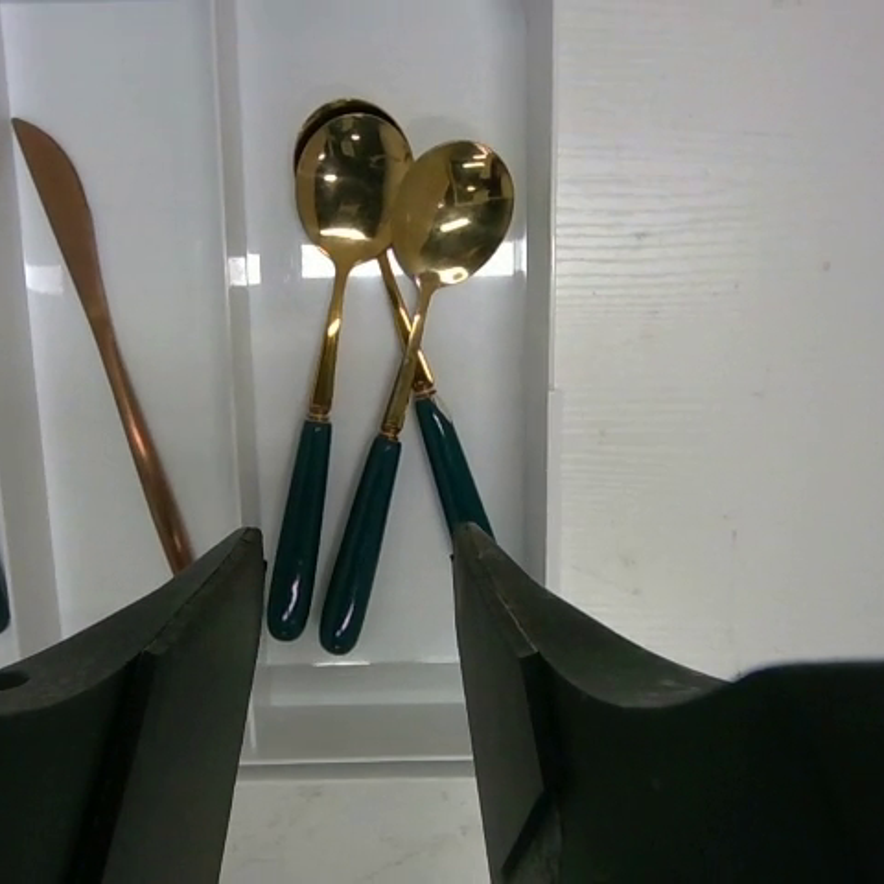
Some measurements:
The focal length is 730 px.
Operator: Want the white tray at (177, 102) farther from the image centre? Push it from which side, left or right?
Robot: right
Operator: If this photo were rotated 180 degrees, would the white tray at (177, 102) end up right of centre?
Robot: yes
